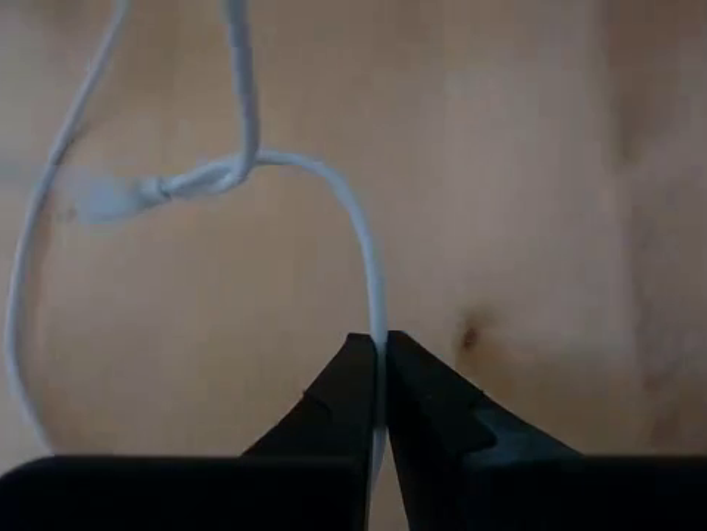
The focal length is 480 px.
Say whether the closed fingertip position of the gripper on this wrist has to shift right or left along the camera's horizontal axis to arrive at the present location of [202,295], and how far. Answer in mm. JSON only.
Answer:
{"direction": "left", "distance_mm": 51}

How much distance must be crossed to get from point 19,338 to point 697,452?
0.20 m

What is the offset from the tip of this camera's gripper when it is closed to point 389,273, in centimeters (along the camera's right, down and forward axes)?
(0.6, -1.8, 2.7)

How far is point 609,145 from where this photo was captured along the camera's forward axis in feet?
0.43

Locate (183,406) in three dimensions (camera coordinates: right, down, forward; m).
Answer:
(-0.051, 0.042, 0.140)

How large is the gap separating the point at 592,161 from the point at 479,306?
0.164 ft

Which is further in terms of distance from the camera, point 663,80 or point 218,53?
point 218,53

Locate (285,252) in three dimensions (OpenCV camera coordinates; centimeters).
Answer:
(-2.1, -0.4, 14.3)

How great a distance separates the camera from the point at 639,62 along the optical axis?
0.443 feet

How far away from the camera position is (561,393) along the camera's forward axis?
0.12 meters

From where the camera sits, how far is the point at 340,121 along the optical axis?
0.15m

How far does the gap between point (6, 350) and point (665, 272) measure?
0.658 feet

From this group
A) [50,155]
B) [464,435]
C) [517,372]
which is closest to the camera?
[464,435]

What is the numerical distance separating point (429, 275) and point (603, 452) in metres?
0.06

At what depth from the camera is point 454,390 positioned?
0.08m

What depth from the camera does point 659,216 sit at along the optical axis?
5.00 inches

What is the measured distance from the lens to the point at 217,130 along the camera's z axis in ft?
0.51

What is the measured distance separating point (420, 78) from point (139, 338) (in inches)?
4.67

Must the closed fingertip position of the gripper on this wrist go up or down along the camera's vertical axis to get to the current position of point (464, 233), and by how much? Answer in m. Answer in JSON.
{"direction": "up", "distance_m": 0.029}

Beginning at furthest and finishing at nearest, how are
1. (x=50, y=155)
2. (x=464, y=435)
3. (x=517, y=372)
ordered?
(x=50, y=155), (x=517, y=372), (x=464, y=435)

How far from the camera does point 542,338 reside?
12.6 centimetres

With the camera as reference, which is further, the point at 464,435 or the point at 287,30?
the point at 287,30

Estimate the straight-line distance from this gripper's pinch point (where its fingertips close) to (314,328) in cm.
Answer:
3.2

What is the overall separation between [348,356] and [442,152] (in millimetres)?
76

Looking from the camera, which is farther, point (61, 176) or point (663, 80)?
point (61, 176)

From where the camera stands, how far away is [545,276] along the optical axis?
129 mm

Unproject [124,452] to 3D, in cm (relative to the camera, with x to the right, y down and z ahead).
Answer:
(-7.0, 5.7, 14.1)
